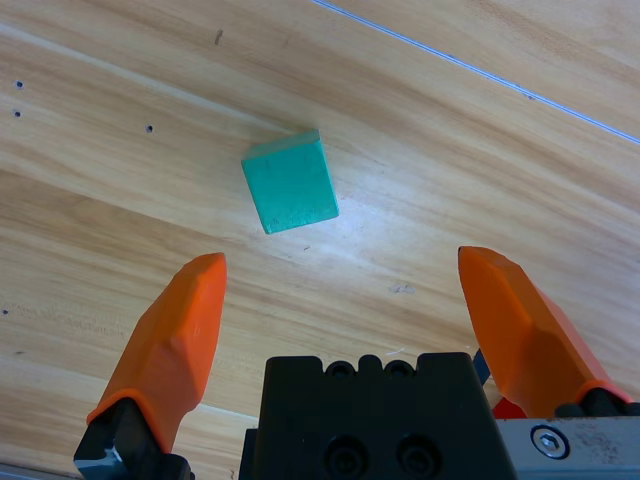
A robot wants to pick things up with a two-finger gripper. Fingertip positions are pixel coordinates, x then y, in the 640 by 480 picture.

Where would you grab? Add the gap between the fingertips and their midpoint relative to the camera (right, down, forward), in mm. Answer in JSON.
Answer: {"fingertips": [[239, 188], [347, 160]], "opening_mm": 63, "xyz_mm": [-15, -39, 223]}

